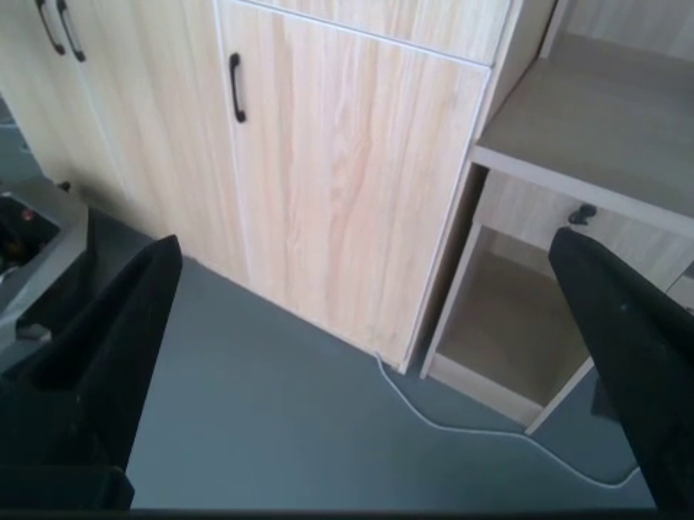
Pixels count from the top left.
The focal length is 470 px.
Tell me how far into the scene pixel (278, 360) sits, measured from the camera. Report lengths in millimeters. Looks like 1117 mm.
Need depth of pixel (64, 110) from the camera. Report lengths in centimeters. Maybe 107.9 cm.
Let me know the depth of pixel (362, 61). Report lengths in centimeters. I'd say 64.5 cm.
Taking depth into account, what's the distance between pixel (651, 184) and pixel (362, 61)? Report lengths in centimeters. ~40.2 cm
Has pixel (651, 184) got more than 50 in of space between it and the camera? no
